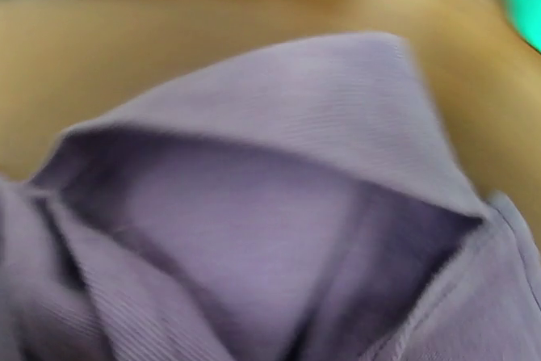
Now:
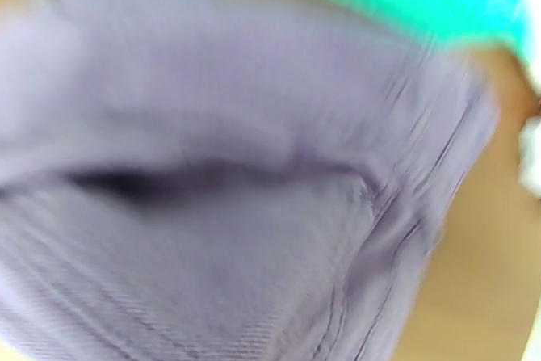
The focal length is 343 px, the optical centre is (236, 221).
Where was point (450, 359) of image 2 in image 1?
out of view
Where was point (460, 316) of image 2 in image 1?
out of view
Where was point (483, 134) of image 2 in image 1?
out of view
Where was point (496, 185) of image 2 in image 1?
out of view
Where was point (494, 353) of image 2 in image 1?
out of view
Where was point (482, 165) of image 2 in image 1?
out of view
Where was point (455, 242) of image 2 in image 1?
out of view
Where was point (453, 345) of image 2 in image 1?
out of view
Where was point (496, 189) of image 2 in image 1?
out of view
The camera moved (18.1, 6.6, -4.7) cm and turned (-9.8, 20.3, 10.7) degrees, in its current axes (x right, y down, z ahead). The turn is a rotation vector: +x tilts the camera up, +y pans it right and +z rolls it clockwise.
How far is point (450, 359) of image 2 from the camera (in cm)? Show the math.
Match in image 1: out of view, so can't triangulate
Estimated depth: about 24.3 cm
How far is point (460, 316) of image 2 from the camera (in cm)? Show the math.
Match in image 1: out of view, so can't triangulate
Estimated depth: about 24.2 cm
